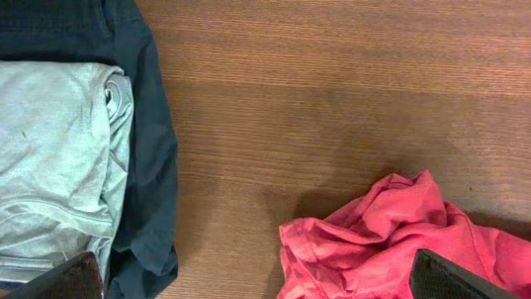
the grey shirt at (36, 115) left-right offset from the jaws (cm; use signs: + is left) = +20.5
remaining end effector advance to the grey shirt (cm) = 20.8
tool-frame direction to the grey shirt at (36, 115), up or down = down
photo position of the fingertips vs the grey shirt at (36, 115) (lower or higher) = lower
